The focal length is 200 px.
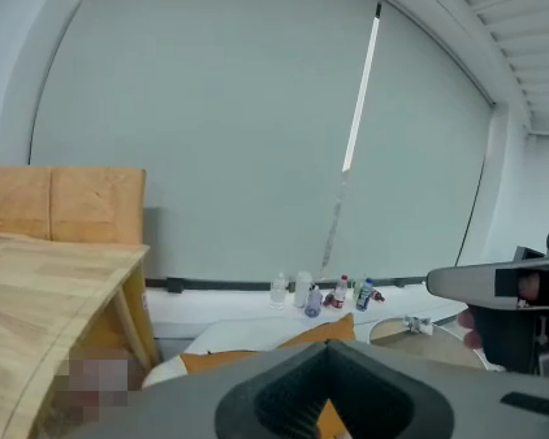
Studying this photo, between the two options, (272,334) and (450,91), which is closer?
(272,334)

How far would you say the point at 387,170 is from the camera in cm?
112.2

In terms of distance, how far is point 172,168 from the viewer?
894 millimetres

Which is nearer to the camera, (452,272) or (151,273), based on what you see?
(452,272)

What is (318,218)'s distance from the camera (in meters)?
1.087

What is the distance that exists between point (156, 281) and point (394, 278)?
1.726 metres

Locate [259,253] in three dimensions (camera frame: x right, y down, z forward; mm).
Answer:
(-82, 182, 1052)

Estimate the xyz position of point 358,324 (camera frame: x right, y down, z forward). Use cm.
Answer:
(45.4, 59.1, 93.4)

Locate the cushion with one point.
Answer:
[297,342]

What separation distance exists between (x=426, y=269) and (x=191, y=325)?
1.870 m

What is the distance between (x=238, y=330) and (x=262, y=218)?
21.86 inches

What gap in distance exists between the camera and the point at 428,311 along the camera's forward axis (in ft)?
3.653

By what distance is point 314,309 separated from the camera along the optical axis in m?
0.934

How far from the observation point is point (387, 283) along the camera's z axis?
1403mm

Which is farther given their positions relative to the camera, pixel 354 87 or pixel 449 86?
pixel 449 86

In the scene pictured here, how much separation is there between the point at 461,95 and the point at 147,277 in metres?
2.677

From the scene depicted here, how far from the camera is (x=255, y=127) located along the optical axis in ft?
3.062

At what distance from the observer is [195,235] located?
96.8cm
